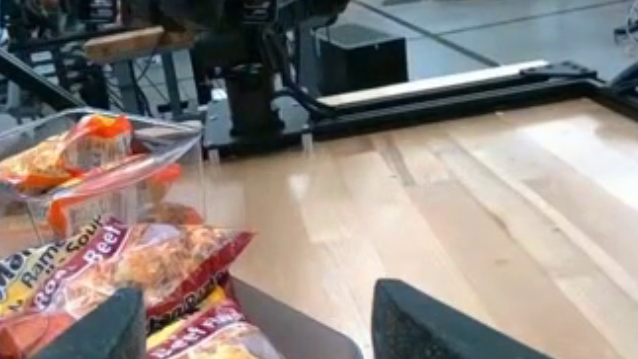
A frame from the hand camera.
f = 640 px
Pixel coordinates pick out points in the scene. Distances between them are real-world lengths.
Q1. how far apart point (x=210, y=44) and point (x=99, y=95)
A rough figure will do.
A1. approx 1.45 m

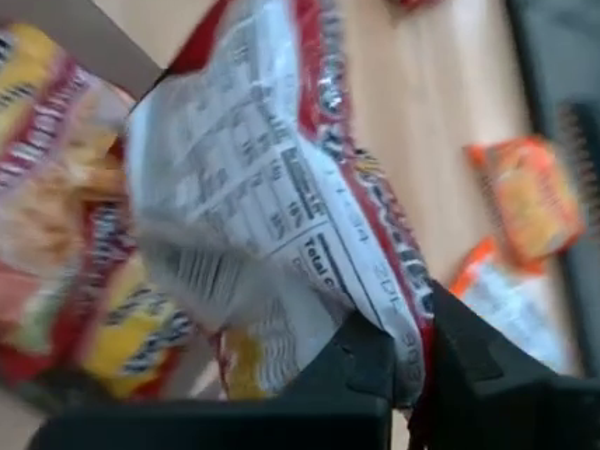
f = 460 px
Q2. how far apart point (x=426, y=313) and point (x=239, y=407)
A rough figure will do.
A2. approx 0.05 m

